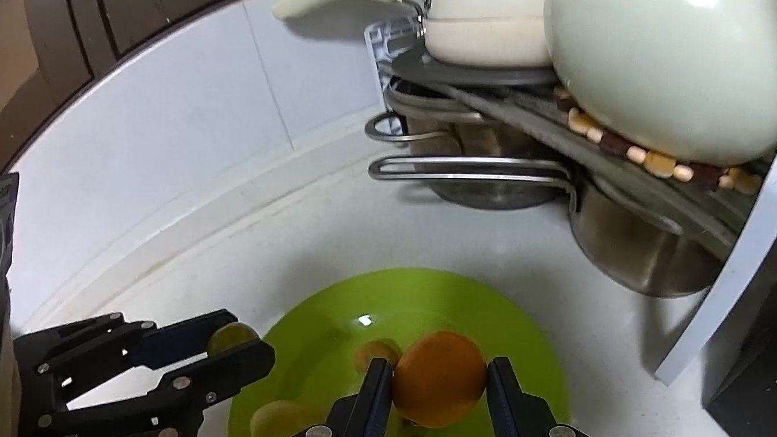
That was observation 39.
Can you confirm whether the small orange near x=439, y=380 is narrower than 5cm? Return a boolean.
True
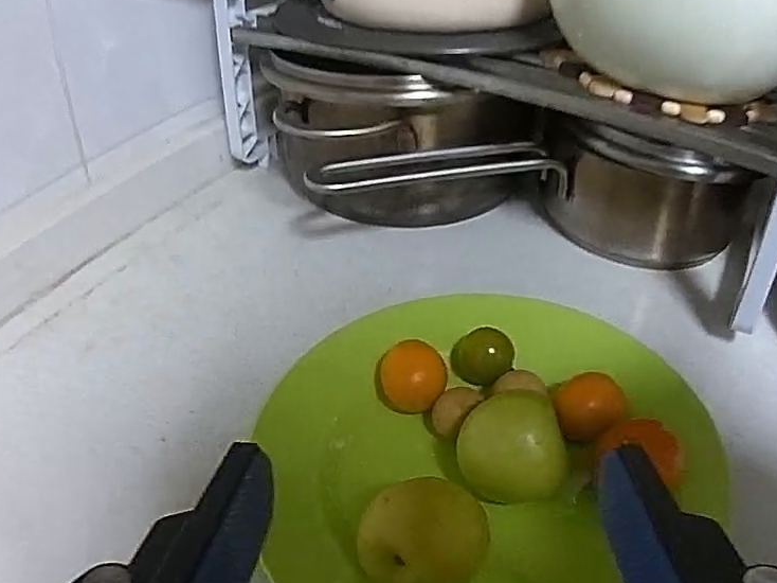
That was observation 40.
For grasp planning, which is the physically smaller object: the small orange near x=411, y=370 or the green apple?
small orange
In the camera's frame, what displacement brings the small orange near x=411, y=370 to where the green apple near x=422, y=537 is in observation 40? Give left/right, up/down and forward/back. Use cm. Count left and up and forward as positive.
(-0.7, -5.0, -8.5)
